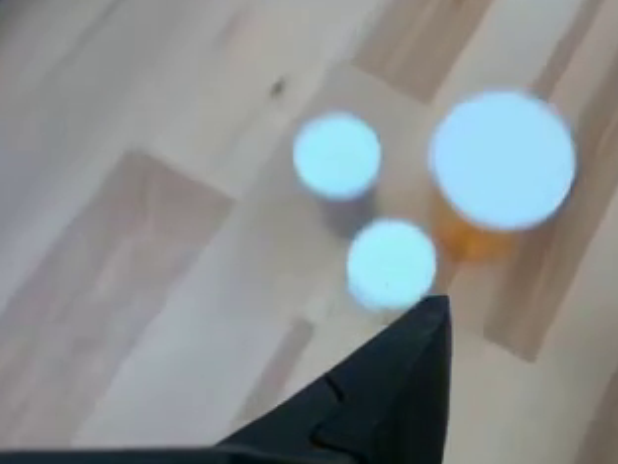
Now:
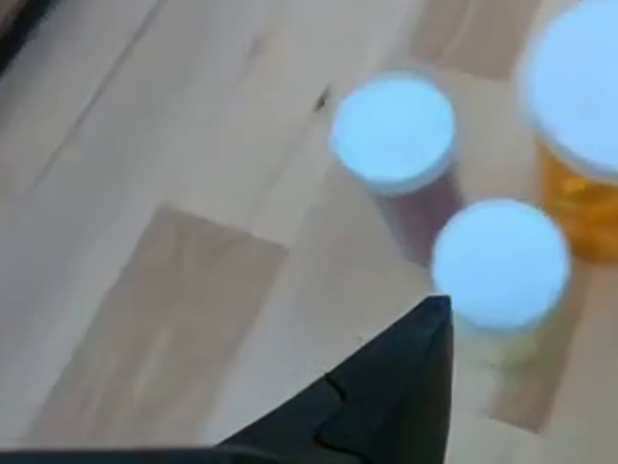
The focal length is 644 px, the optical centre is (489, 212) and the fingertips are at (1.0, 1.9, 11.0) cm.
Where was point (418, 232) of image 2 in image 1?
[341, 225]
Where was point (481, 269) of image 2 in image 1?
[381, 271]
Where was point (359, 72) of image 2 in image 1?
[312, 70]
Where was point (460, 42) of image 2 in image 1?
[398, 63]
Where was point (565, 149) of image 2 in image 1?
[448, 201]
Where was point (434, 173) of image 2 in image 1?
[359, 192]
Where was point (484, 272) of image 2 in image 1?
[382, 273]
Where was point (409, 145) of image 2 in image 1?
[345, 172]
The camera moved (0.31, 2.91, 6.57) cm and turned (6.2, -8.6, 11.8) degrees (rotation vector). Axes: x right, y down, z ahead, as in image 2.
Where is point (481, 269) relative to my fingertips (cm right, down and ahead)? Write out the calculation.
In image 1: (381, 271)
Lens distortion: small
Corrected for the turn = (381, 271) rotated by (-6.2, 8.6, -11.8) degrees = (499, 352)
Disparity in y = 352 - 269 = 83 px
Pixels from centre = 352 - 212 = 140 px
Depth = (focal length · move down - pixels from centre · move ahead) / disparity = (644 · 2.91 - 140 · 6.57) / 83 = (1874.04 - 919.8) / 83 = 954.24 / 83 = 11.5 cm
Right of the camera = (x - centre x) · depth / focal length = (481 - 489) · 11.5 / 644 = -0.1 cm
Down from the camera = (y - centre y) · depth / focal length = (269 - 212) · 11.5 / 644 = 1.0 cm
Offset = (right, down, depth) - fingertips = (-0.1, 1.0, 11.5) - (1.0, 1.9, 11.0) = (-1.1, -0.9, 0.5) cm
Between the fingers? maybe
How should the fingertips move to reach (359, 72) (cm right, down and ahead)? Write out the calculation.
In image 1: (312, 70)
Lens distortion: small
Corrected for the turn = (312, 70) rotated by (-6.2, 8.6, -11.8) degrees = (397, 172)
Disparity in y = 172 - 72 = 100 px
Pixels from centre = 172 - 212 = -40 px
Depth = (focal length · move down - pixels from centre · move ahead) / disparity = (644 · 2.91 - (-40) · 6.57) / 100 = (1874.04 - (-262.8)) / 100 = 2136.84 / 100 = 21.4 cm
Right of the camera = (x - centre x) · depth / focal length = (359 - 489) · 21.4 / 644 = -4.3 cm
Down from the camera = (y - centre y) · depth / focal length = (72 - 212) · 21.4 / 644 = -4.7 cm
Offset = (right, down, depth) - fingertips = (-4.3, -4.7, 21.4) - (1.0, 1.9, 11.0) = (-5.3, -6.6, 10.4) cm
Between the fingers? no
